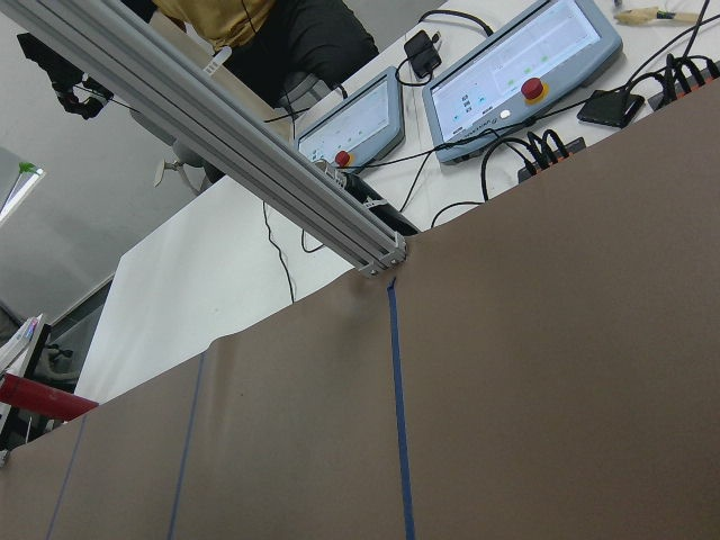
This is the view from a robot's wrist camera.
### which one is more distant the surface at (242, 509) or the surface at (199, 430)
surface at (199, 430)

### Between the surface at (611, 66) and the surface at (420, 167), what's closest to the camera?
surface at (611, 66)

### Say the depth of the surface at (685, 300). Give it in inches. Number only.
16.2

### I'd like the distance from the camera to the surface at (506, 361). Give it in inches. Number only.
19.4

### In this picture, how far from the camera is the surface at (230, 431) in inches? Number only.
28.6

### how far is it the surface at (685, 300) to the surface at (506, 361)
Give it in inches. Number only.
6.2

